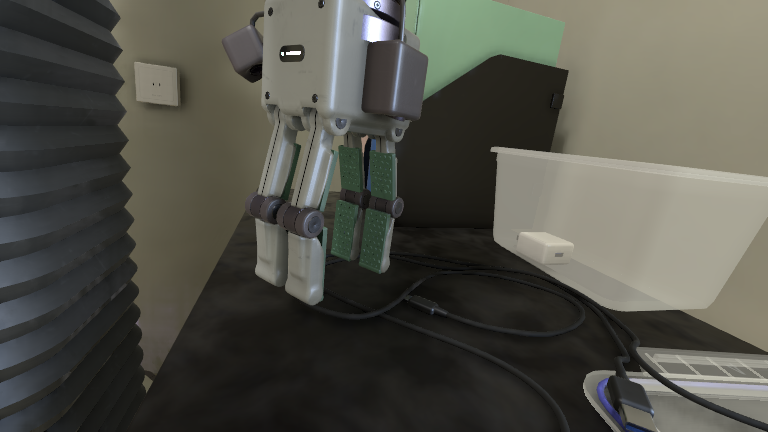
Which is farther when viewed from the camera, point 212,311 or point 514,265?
point 514,265

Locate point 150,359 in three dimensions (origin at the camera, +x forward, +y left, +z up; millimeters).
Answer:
(940, 676, -415)

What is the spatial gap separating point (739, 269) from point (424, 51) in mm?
431

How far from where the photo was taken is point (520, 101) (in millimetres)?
478

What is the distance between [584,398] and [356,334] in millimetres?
133

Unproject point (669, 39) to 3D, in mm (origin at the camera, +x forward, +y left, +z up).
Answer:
(421, -370, 229)

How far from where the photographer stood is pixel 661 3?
1.418 feet

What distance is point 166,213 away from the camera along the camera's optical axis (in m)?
0.851

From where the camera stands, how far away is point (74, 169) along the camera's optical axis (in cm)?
37.0

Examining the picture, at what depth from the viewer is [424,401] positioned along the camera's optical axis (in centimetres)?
16.2

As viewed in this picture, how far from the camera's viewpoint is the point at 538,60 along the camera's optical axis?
480 millimetres

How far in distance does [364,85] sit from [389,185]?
0.245ft

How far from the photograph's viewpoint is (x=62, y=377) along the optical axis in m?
0.361

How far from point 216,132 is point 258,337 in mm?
784

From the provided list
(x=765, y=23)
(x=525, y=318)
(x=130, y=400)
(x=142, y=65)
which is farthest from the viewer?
(x=142, y=65)

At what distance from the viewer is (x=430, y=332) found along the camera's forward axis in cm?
21.4

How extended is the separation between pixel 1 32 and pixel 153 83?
1.802 feet

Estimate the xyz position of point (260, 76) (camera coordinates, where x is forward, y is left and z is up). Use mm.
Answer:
(225, 86, 97)

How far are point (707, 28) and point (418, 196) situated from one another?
392mm

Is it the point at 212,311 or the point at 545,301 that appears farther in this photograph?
the point at 545,301

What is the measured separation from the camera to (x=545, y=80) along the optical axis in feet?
1.581

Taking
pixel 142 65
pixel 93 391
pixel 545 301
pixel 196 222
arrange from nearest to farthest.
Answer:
pixel 545 301 → pixel 93 391 → pixel 142 65 → pixel 196 222

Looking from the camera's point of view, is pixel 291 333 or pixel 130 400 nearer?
pixel 291 333
